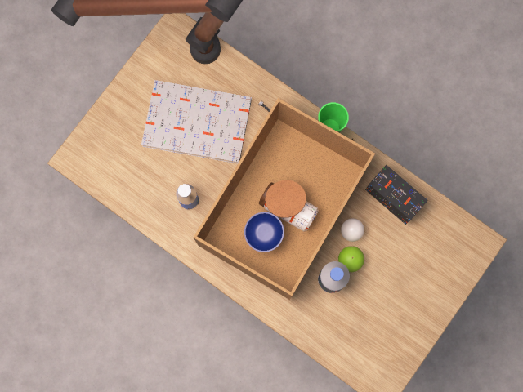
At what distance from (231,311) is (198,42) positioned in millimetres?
1086

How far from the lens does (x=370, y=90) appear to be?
3.119 meters

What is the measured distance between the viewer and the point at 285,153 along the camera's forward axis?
2301 mm

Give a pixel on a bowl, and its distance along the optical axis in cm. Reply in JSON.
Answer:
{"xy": [264, 232], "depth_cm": 221.2}

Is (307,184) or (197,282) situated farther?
(197,282)

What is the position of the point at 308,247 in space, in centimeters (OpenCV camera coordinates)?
(11.5, 12.5, 226.2)

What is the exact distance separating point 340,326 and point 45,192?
1.272 m

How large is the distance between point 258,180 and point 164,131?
10.33 inches

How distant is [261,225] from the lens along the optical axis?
2.215 meters

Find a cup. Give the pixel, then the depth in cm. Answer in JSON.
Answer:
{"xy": [333, 116], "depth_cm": 229.0}

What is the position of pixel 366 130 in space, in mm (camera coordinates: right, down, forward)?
(352, -220, 3096)

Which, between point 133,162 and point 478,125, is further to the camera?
point 478,125

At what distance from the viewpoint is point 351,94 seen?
311.6 cm

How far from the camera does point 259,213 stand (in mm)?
2197

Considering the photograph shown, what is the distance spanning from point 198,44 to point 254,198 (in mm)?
400

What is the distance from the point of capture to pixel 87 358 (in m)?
2.973

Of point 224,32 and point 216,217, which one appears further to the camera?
point 224,32

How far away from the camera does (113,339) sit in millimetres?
2983

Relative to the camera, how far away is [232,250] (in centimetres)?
226.2
